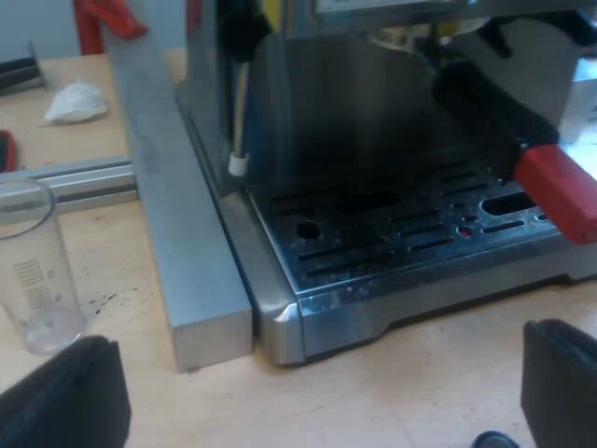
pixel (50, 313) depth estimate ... 35.8 cm
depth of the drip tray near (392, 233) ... 40.6 cm
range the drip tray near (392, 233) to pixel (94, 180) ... 24.5 cm
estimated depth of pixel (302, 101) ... 39.5 cm
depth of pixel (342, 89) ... 40.0 cm
